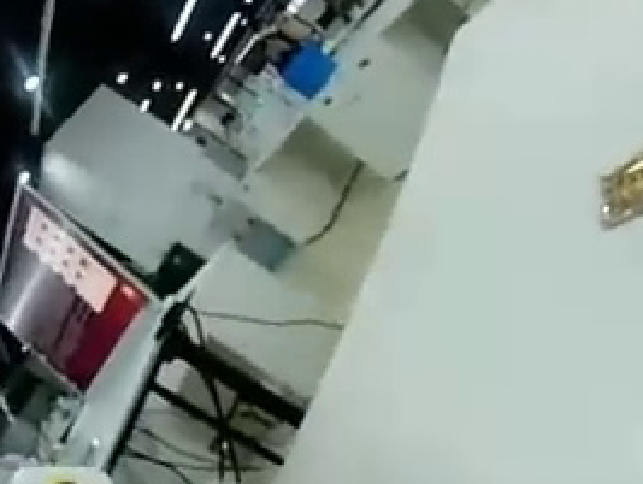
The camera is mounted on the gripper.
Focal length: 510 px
Operator: Does the gap between the lens and point 437,160 exceed 0.45 m?
Robot: Yes
Operator: What distance is point 583,152 from the camera at (metres)? Round it.
Robot: The depth is 0.4 m.
Operator: From the camera, how far is point 636,304 (metres)? Round it.
Robot: Approximately 0.3 m.
Operator: How far from point 222,213 is point 405,25 (metres)? Round it.
Robot: The distance is about 2.4 m.
Operator: Depth estimate for point 405,25, please. (Unit: metres) Round it.
Robot: 2.7 m from the camera.
Operator: Okay, how far behind point 287,83 does point 222,213 sit (metres)? Round it.
Robot: 1.3 m more distance.
